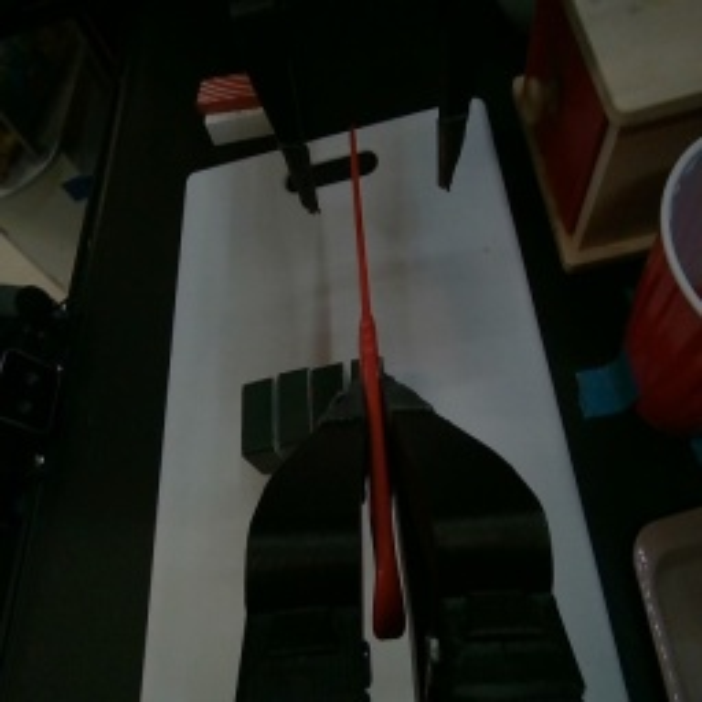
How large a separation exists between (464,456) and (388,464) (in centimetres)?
2.5

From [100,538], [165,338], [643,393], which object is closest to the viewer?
[643,393]

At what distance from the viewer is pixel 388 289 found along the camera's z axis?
33.0 cm

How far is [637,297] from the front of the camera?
227 mm

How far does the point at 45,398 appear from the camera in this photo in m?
0.328

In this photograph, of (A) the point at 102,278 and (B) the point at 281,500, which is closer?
(B) the point at 281,500

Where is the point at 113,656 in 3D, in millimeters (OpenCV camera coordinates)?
(-151, 144, 268)

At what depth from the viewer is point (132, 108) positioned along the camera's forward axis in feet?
1.568

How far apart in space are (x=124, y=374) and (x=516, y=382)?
30.0 cm

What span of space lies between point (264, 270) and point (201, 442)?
11.7 centimetres

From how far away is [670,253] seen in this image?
179 mm

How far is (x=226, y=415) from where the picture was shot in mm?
315

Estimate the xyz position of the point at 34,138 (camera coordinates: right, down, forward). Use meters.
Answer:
(-0.590, -0.295, 0.783)

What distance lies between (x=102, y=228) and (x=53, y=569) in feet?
0.778

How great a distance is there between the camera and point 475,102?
384mm

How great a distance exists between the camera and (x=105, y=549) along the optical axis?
0.966 feet

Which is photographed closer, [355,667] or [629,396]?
[355,667]

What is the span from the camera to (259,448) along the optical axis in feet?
0.832

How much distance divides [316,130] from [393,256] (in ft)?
0.463

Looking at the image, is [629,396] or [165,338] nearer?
[629,396]

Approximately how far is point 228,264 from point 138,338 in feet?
0.288

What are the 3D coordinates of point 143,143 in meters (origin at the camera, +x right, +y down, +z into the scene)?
(-0.222, -0.165, 0.451)

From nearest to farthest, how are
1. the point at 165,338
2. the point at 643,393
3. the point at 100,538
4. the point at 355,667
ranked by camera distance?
the point at 355,667
the point at 643,393
the point at 100,538
the point at 165,338
